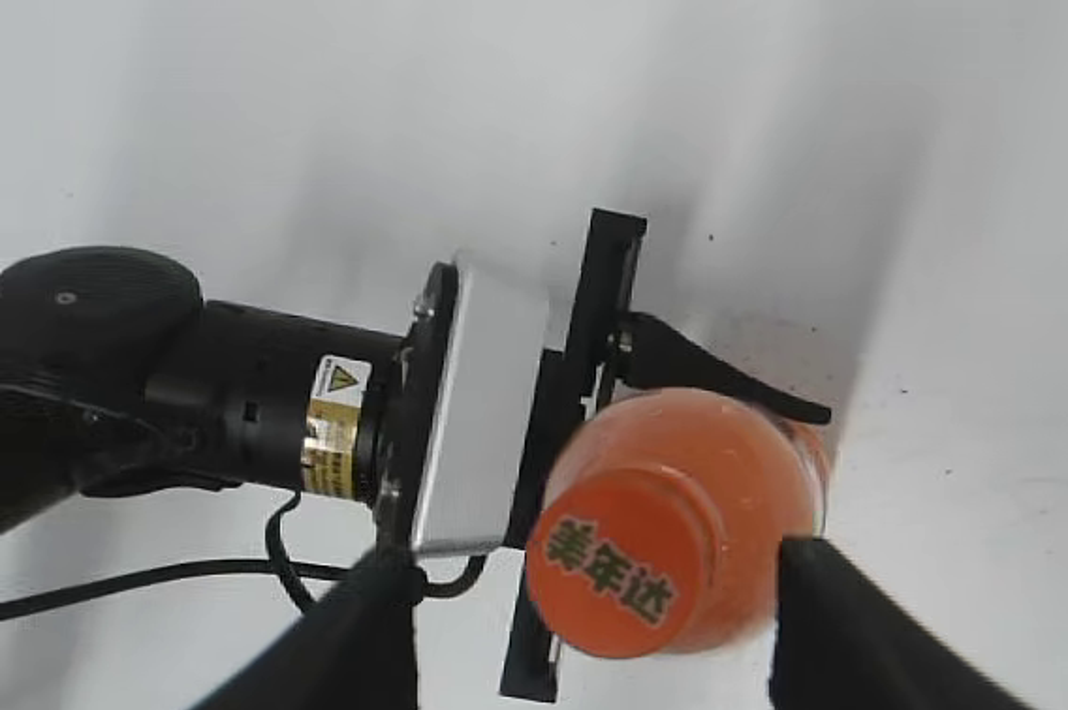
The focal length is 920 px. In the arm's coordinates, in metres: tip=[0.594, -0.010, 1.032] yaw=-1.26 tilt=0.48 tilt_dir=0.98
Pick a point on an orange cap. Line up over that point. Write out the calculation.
Orange cap: at (621, 553)
Going straight down, the gripper lands at: (635, 574)
Gap right in the picture ≈ -0.002 m
Gap up in the picture ≈ 0.003 m
Picture right, in the arm's axes = (cos(yaw), sin(yaw)) = (cos(-1.26), sin(-1.26)) = (0.306, -0.952)
Picture up, in the arm's axes = (-sin(yaw), cos(yaw)) = (0.952, 0.306)
Move = gap right × picture right + gap up × picture up = -0.002 × (0.306, -0.952) + 0.003 × (0.952, 0.306) = (0.002, 0.003) m
Target = tip + move = (0.594, -0.010) + (0.002, 0.003) = (0.596, -0.007) m
Distance to move = √(0.002² + 0.003²) = 0.004 m
Already lined up (within 0.02 m)? 0.004 < 0.02, so yes
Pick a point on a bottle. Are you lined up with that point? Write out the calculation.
Bottle: at (679, 489)
Going straight down, the gripper lands at: (635, 574)
Gap right in the picture ≈ 0.006 m
Gap up in the picture ≈ 0.012 m
Picture right, in the arm's axes = (cos(yaw), sin(yaw)) = (cos(-1.26), sin(-1.26)) = (0.306, -0.952)
Picture up, in the arm's axes = (-sin(yaw), cos(yaw)) = (0.952, 0.306)
Move = gap right × picture right + gap up × picture up = 0.006 × (0.306, -0.952) + 0.012 × (0.952, 0.306) = (0.013, -0.002) m
Target = tip + move = (0.594, -0.010) + (0.013, -0.002) = (0.607, -0.012) m
Distance to move = √(0.013² + (-0.002)²) = 0.013 m
Lined up (within 0.02 m)? 0.013 < 0.02, so yes
